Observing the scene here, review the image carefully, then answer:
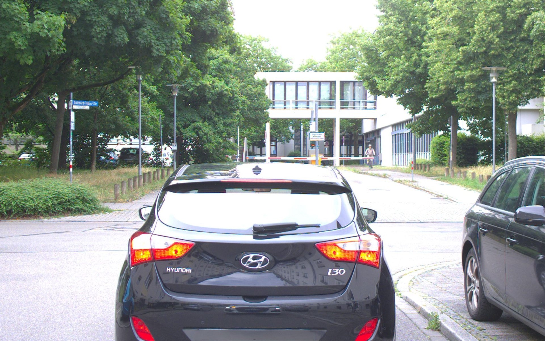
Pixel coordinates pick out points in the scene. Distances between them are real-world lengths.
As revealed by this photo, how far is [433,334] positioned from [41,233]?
12.3 meters

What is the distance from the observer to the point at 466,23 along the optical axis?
142ft

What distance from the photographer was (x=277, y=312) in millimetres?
5578

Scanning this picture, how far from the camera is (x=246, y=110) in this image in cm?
6062

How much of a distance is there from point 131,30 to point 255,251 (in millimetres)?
24009

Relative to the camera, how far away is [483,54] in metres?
42.5

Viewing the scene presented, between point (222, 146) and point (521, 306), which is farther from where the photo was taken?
point (222, 146)

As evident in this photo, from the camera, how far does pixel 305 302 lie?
5.60 metres

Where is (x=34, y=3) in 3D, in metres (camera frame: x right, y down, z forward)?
(-7.35, -5.05, 30.24)

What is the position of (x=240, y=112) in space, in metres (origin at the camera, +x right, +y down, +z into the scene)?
(-1.86, -3.32, 60.16)

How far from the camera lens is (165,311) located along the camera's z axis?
18.5 ft

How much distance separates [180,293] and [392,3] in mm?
44235

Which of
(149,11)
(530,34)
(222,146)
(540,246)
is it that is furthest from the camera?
(222,146)

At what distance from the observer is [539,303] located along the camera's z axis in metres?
6.78

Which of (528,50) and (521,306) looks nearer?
(521,306)

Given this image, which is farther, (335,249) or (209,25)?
(209,25)

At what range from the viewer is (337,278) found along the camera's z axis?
563 cm

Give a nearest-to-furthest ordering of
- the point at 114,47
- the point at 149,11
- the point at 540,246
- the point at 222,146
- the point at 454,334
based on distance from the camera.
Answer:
the point at 540,246
the point at 454,334
the point at 149,11
the point at 114,47
the point at 222,146

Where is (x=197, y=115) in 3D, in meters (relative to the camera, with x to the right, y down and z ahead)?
(-4.27, -2.96, 56.56)

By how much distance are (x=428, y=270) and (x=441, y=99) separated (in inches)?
1498

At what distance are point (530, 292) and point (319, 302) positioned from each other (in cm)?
207

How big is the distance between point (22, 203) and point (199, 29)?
15168 mm

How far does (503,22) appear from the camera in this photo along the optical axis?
41.3m
